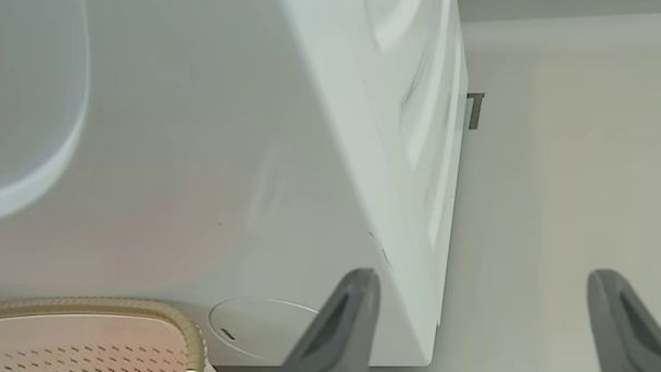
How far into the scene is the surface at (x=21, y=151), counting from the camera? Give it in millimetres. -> Around 321 millimetres.
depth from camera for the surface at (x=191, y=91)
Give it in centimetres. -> Around 24.2 centimetres.
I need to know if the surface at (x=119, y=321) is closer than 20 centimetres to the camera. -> No.
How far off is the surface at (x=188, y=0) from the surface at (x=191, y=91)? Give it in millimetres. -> Around 42 millimetres.
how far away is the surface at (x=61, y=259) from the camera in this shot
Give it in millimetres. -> Around 361 millimetres.
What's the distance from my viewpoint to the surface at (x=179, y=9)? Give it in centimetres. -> Around 21.5 centimetres.
